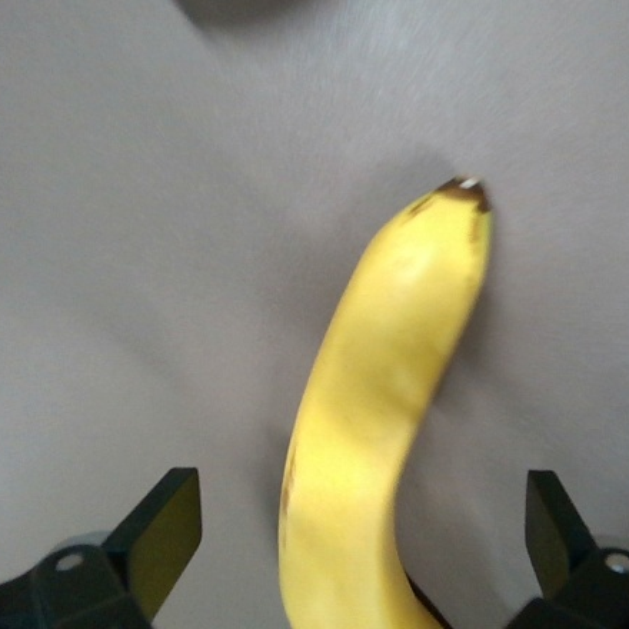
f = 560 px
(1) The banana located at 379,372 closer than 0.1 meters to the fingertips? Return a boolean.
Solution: True
